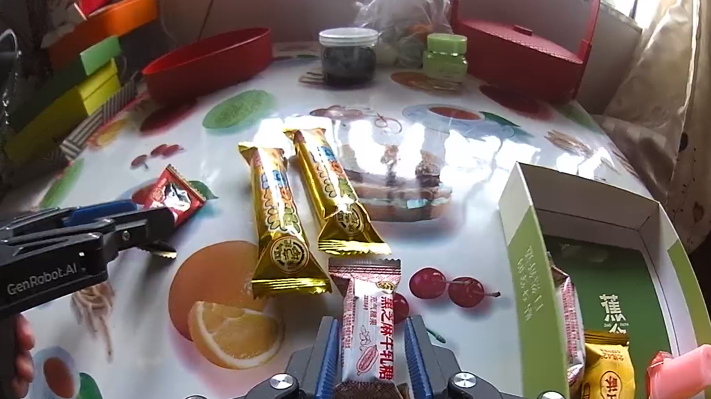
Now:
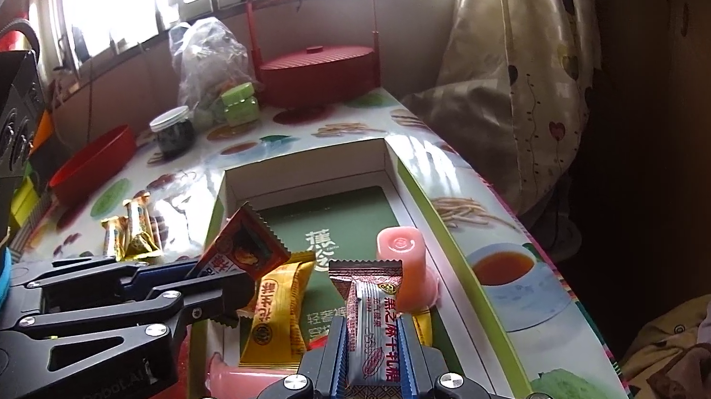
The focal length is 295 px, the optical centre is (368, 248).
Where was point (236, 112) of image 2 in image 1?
[440, 64]
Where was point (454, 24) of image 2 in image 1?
[636, 60]
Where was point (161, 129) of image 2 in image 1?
[335, 46]
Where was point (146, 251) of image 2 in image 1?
[365, 240]
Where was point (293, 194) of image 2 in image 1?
[570, 225]
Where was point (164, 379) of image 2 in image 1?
on the gripper
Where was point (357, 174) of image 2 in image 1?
[620, 225]
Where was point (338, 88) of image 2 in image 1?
[550, 87]
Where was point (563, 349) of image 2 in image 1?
out of view
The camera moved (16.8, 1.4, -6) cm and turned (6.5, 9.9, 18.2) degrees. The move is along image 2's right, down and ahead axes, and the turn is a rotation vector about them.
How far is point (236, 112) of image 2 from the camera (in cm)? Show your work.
Match in image 1: (440, 64)
Lens distortion: too large to triangulate
Estimated depth ≈ 38.0 cm
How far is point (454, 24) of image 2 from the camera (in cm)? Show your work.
Match in image 1: (636, 60)
Lens distortion: too large to triangulate
Estimated depth ≈ 53.9 cm
